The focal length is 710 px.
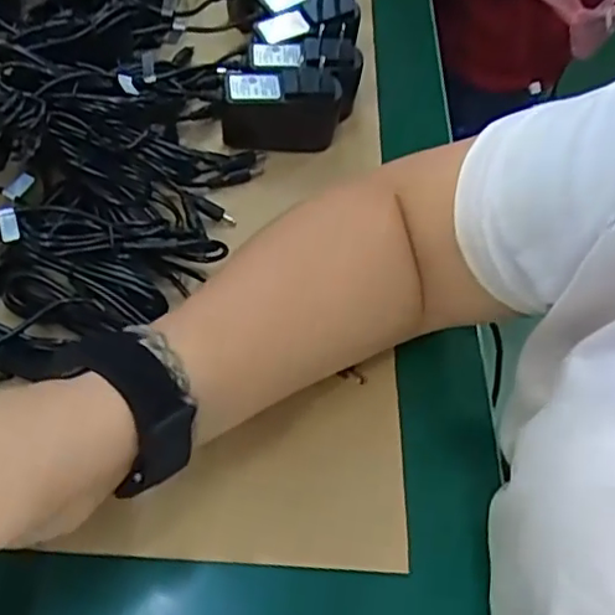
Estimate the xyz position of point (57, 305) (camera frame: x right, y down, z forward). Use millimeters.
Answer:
(-128, -1, 353)

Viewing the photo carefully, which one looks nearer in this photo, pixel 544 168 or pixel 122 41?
pixel 544 168

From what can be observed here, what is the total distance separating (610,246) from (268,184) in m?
0.247

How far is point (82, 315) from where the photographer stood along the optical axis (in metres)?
0.350

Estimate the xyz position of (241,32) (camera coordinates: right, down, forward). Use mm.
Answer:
(-47, -193, 495)

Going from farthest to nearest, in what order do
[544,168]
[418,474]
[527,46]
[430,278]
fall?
1. [527,46]
2. [418,474]
3. [430,278]
4. [544,168]

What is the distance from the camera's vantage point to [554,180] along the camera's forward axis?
10.36 inches

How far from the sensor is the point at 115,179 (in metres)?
0.398

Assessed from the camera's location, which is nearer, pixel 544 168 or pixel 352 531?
pixel 544 168

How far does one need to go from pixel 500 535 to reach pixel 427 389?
114 millimetres

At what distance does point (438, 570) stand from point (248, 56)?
0.326 m

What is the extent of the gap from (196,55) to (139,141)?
0.148 m

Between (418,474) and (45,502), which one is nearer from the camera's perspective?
(45,502)

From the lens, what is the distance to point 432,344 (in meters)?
0.364

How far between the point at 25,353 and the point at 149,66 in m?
0.183

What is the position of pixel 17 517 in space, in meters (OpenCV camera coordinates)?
(-0.086, 0.063, 0.204)

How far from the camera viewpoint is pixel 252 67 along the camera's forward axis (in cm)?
43.8

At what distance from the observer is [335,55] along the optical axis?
1.469 feet

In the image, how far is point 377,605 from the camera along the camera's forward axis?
1.216 feet

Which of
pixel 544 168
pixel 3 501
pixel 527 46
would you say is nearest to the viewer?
pixel 3 501

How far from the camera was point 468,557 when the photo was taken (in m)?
0.369

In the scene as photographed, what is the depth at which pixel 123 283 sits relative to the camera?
362mm
